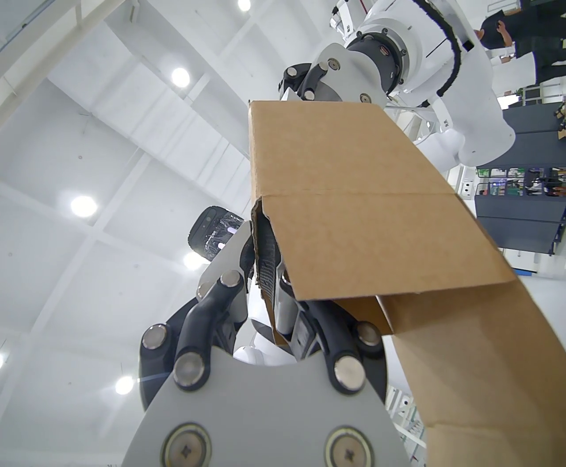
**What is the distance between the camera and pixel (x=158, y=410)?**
about 5.3 centimeters

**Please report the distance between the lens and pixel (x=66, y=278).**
about 264.1 centimeters

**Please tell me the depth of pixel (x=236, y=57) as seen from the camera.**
about 366.4 centimeters

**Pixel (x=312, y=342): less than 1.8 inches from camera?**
nope

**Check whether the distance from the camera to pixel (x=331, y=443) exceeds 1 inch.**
yep

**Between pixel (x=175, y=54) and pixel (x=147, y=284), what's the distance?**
about 385.9 centimeters

